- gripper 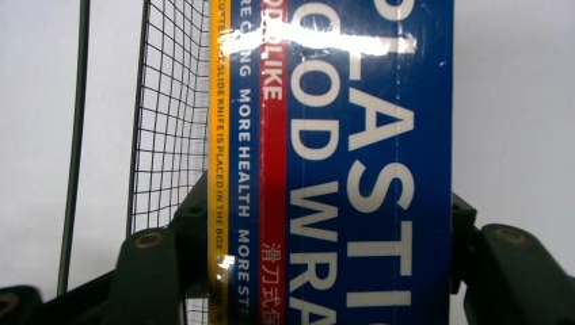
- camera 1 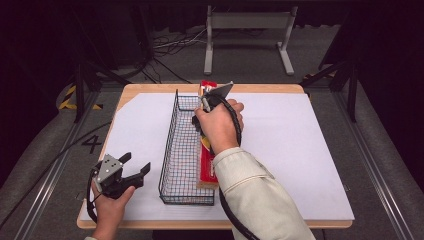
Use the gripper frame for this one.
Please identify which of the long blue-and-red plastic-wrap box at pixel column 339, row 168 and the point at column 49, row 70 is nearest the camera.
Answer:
long blue-and-red plastic-wrap box at pixel column 339, row 168
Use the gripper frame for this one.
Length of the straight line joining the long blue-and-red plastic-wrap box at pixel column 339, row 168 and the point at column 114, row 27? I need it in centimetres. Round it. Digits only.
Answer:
30
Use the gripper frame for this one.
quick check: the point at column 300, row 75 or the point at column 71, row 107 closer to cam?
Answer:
point at column 300, row 75
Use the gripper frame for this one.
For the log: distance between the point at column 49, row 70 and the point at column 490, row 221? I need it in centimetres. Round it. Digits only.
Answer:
41
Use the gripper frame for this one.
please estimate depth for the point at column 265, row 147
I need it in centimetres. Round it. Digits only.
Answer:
6
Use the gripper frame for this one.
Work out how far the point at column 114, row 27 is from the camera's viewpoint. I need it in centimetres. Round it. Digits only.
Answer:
27
